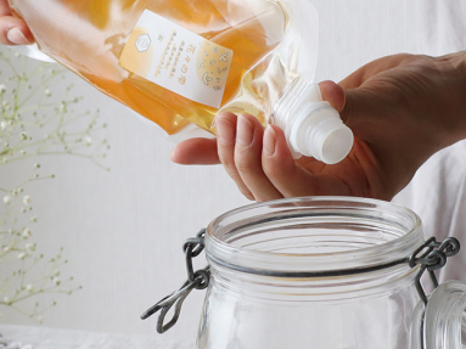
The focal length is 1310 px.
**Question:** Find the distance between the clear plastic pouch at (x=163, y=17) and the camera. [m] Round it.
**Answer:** It's 0.69 m away.

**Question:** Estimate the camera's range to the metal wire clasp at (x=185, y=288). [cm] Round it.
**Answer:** I'd estimate 61 cm.

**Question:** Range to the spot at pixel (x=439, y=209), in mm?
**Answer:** I'd say 911 mm.

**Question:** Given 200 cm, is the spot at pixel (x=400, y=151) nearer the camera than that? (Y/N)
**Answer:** Y.

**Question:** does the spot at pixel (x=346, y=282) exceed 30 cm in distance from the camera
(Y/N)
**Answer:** Y.

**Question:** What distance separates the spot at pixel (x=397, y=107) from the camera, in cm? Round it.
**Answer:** 70 cm or so.

